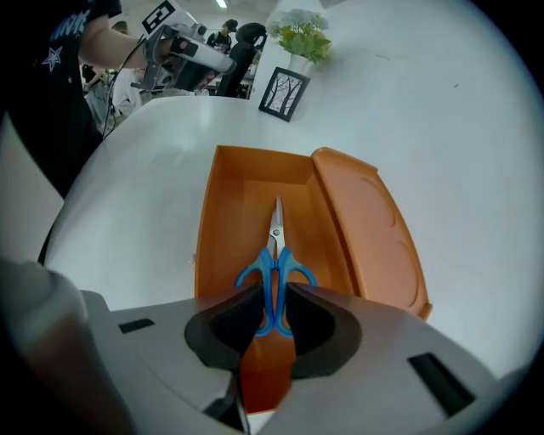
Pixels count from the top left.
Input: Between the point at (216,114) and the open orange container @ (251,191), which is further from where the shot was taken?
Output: Probably the point at (216,114).
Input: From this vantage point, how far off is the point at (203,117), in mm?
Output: Looks like 283 millimeters.
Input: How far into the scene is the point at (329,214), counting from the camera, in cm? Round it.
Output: Looks like 15 centimeters.
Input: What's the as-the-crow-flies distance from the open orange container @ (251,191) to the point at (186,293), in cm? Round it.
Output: Close to 15 centimeters.
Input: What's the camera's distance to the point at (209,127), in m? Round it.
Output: Looks like 0.27 meters.
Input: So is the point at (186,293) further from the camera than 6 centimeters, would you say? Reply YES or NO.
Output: YES
